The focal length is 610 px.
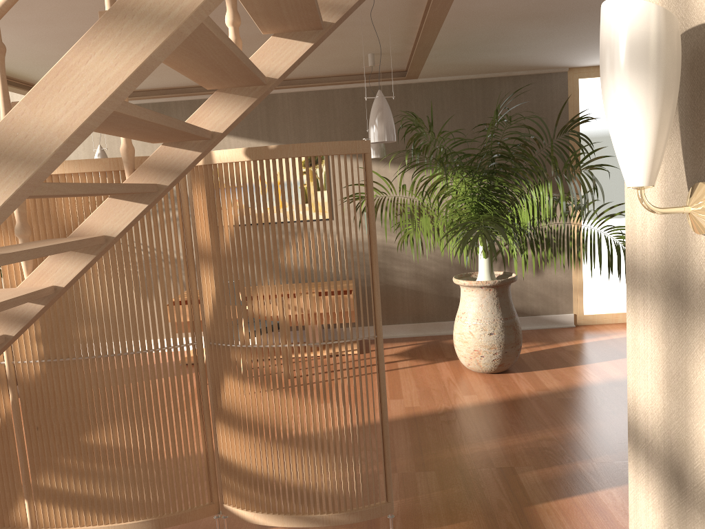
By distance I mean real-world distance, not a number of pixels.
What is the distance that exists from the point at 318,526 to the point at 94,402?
1038 millimetres

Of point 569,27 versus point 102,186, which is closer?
point 102,186

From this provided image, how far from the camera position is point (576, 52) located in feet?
15.8

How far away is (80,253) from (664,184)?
192cm

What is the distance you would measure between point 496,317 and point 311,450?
235cm

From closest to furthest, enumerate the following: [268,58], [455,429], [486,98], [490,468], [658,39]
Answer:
1. [658,39]
2. [268,58]
3. [490,468]
4. [455,429]
5. [486,98]

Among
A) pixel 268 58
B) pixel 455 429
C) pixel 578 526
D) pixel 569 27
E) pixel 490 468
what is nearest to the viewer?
pixel 268 58

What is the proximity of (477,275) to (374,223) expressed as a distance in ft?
8.49

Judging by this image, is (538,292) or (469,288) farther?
(538,292)

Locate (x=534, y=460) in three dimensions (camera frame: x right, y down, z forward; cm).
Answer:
(94, 101, 316)

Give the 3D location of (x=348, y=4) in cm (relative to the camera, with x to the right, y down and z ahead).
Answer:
(-1, -89, 208)

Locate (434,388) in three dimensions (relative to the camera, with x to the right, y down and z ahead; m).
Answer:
(0.58, 0.89, 4.37)

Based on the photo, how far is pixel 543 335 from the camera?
18.4 feet

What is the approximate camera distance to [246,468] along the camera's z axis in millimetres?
2560

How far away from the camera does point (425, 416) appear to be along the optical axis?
3856 mm

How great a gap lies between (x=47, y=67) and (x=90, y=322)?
2846mm

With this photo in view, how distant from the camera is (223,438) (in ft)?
8.48

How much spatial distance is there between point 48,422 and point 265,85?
63.2 inches

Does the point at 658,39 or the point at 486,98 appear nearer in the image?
the point at 658,39

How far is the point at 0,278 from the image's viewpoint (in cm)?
241

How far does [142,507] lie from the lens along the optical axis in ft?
8.36

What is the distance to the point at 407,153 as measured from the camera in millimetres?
4000

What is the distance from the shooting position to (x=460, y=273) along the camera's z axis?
5.82 metres
